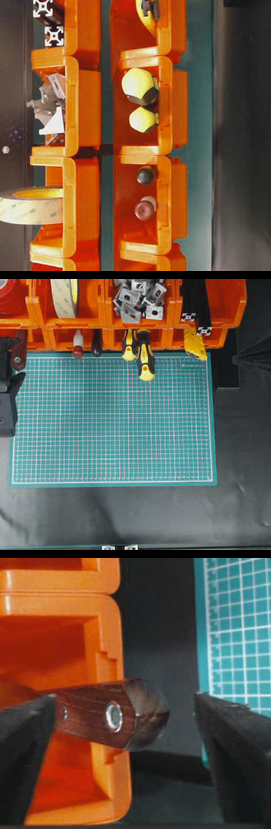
The depth gap between the scraper at (111, 712) and the farther surface at (152, 659) is 7.9 inches.
The surface at (207, 701) appears at a camera distance of 5.5 inches.
The camera sees the surface at (231, 699) at a depth of 12.5 inches.
In camera coordinates, the surface at (127, 588) has a depth of 15.0 inches.
The camera sees the surface at (63, 667) at a depth of 9.8 inches.
The real-world distance between the surface at (127, 588) and the scraper at (111, 712) is approximately 9.5 inches.
